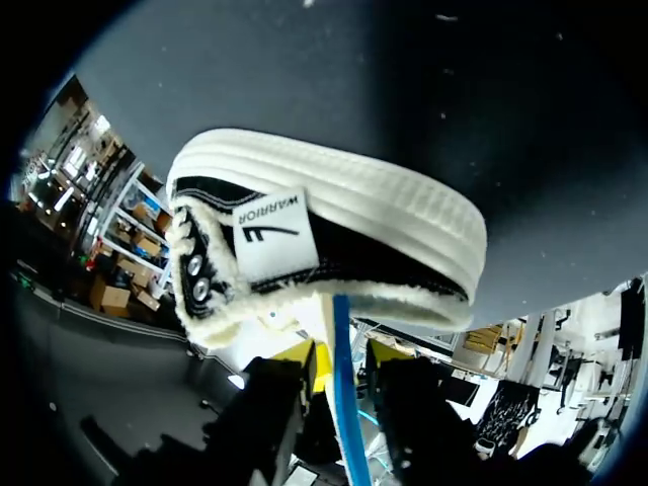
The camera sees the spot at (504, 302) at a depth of 14 cm.
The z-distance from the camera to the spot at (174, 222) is 11 cm.
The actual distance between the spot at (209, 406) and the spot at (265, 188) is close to 454 cm.
